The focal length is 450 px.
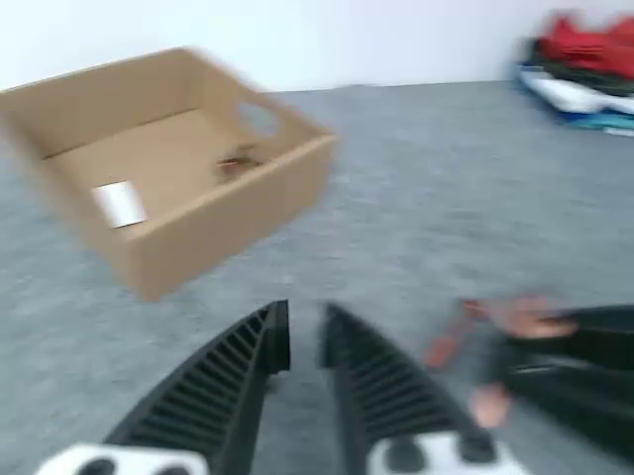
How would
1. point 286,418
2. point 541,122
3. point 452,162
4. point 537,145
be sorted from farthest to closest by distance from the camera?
point 541,122 > point 537,145 > point 452,162 > point 286,418

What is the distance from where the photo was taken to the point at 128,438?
0.078 meters

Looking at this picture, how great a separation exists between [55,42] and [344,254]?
33.3 centimetres

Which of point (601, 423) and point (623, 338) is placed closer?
point (601, 423)

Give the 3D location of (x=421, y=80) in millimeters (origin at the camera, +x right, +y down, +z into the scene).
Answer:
(145, -214, 613)

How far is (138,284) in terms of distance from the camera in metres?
0.284

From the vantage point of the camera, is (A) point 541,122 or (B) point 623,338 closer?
(B) point 623,338

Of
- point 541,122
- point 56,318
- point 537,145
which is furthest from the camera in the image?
point 541,122

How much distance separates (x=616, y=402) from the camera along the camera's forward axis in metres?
0.137

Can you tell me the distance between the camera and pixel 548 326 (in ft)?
0.567

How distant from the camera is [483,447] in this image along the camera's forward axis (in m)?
0.076

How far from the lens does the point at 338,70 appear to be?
551 millimetres

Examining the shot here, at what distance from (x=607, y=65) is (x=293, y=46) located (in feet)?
1.338

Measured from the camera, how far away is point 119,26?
427 millimetres

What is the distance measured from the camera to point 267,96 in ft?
1.316

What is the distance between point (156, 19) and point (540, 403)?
452 millimetres

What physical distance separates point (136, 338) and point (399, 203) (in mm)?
257

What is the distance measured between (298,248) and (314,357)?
9.7 centimetres

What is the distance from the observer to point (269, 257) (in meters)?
0.347

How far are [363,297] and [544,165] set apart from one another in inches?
12.44

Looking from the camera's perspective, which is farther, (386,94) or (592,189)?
(386,94)

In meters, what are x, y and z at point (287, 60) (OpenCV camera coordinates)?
(-0.031, -0.203, 0.517)

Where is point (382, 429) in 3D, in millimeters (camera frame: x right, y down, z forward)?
(13, 36, 83)
